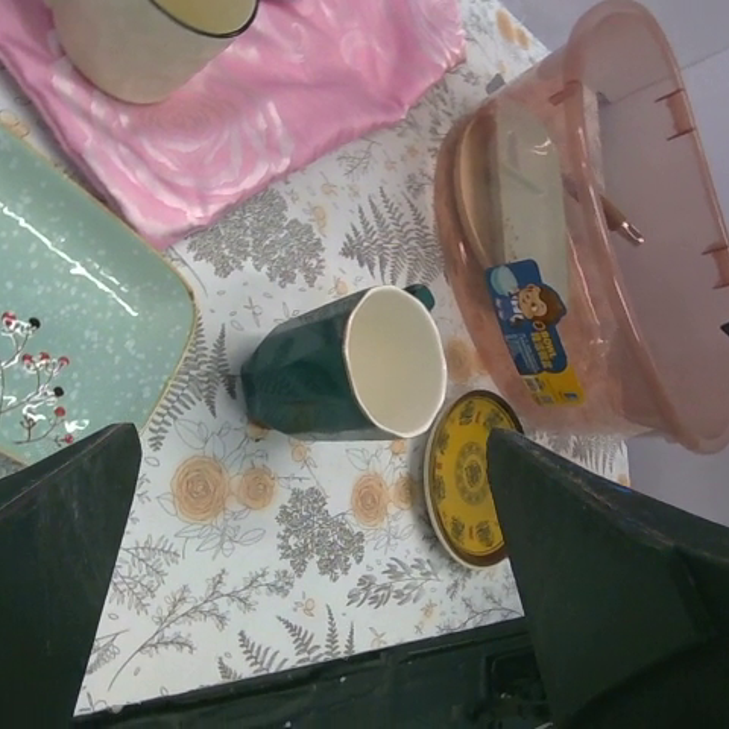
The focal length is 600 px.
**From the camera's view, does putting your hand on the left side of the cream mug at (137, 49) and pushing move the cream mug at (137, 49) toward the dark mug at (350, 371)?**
Yes.

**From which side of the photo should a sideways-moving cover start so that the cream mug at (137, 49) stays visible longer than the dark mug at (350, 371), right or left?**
Right.

